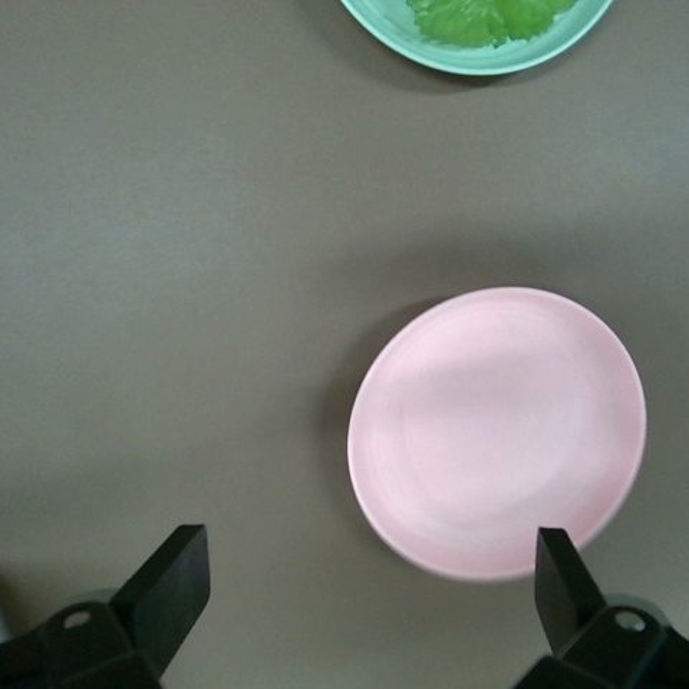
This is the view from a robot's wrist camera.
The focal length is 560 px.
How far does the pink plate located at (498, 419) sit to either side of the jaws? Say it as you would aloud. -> Right by seven centimetres
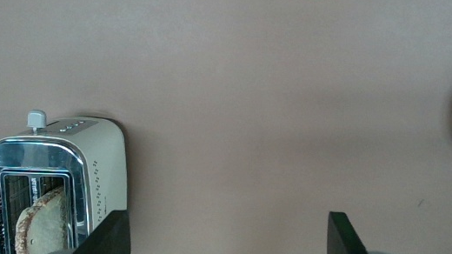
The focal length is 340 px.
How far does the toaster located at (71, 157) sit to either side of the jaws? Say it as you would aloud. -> Left by twenty-five centimetres
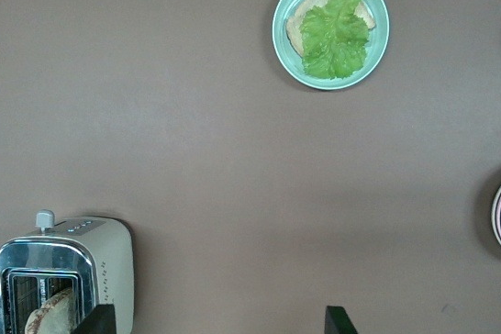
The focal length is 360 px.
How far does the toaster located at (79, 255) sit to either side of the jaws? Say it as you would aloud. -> Left by twenty-three centimetres
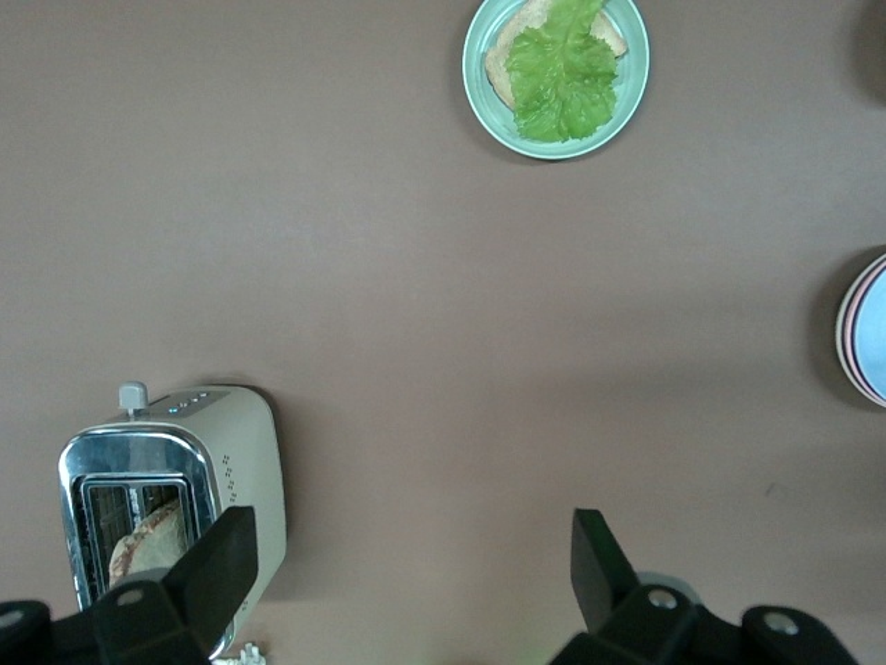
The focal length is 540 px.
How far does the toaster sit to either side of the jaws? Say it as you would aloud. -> Left by twenty-three centimetres
